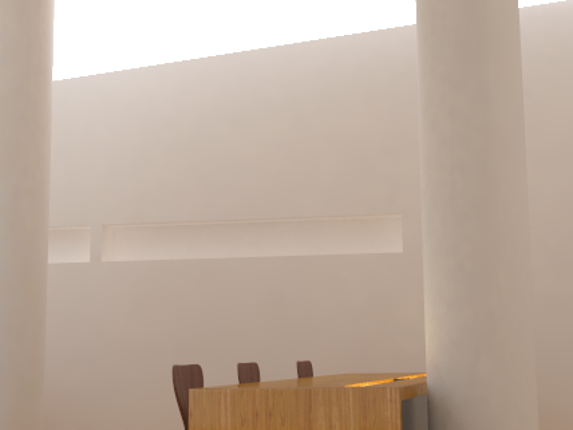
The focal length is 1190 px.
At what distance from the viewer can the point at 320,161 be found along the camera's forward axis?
8066mm

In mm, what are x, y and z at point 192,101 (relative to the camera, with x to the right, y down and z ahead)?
(-663, -802, 8333)

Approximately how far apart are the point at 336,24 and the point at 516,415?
171 inches

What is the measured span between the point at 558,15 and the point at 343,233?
208 cm

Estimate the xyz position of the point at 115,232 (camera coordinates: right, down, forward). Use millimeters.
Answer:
(-1223, 120, 8585)

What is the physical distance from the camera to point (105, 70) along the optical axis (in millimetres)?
8641

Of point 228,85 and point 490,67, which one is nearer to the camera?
point 490,67

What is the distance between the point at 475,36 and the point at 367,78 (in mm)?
3420

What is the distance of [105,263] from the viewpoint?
8.34 meters

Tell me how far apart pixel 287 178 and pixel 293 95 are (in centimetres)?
58

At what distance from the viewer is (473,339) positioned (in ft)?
14.8

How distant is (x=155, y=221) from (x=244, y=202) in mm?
645

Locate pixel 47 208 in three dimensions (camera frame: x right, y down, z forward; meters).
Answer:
(-1.33, -0.04, 6.68)

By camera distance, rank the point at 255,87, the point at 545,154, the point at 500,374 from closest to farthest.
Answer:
the point at 500,374
the point at 545,154
the point at 255,87

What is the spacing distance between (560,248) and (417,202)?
0.97 meters

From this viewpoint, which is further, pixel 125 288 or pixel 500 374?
pixel 125 288

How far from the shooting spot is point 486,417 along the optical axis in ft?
14.7

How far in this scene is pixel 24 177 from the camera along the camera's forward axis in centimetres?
654

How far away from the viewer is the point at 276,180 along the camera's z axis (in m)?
8.13

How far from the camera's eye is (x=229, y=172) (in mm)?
8212

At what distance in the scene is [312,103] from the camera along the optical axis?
8.13 metres

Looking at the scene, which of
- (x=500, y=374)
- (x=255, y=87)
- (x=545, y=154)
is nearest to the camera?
(x=500, y=374)

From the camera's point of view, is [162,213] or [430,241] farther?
[162,213]
